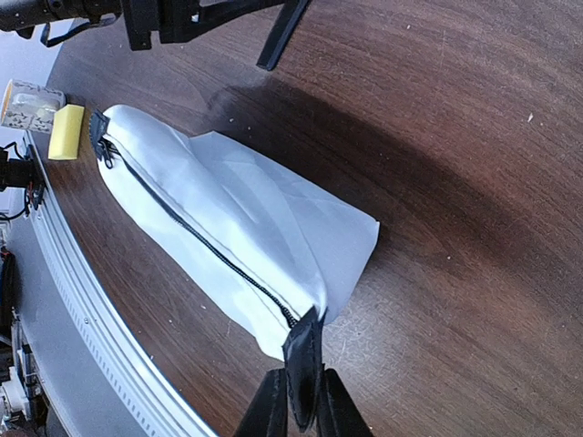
Guess how far the spot at pixel 158,95 is from the lens. Tell me briefly.
302 millimetres.

Need depth of the spot at pixel 133,312 from the camera. Answer in a sentence.
Its depth is about 317 millimetres.

depth from camera for the spot at pixel 214,77
Tell me briefly.
Estimated at 264 millimetres.

The spot at pixel 356,322 — depth? Tell me briefly.
Close to 202 millimetres.

I'd like the distance from the camera to the spot at pixel 114,309. Tell me briefly.
Somewhere near 338 millimetres.

Which is the far one, the spot at pixel 174,232 or the spot at pixel 68,293? Answer in a sentence.
It's the spot at pixel 68,293.

